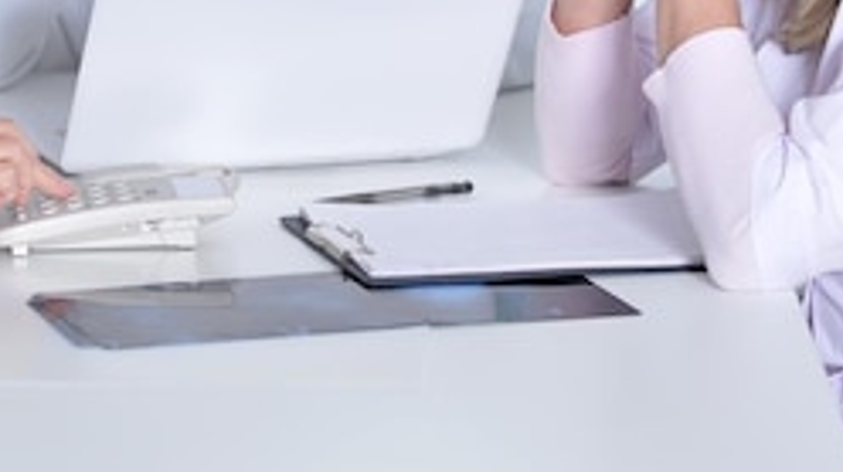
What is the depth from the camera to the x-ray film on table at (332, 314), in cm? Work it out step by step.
Edges: (45, 322), (604, 287)
Real size across the view ≈ 36.7 cm
Size in the image = √((604 − 45)² + (322 − 287)²) = 560 px
Focal length ≈ 5430 px
Depth = focal length × real size / size in the image = 5430 × 36.7 / 560 = 355.9 cm
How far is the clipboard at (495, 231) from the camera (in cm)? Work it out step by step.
Edges: (308, 245), (692, 226)
Real size across the view ≈ 27.1 cm
Size in the image = √((692 − 308)² + (245 − 226)²) = 384 px
Depth = focal length × real size / size in the image = 5430 × 27.1 / 384 = 383.2 cm
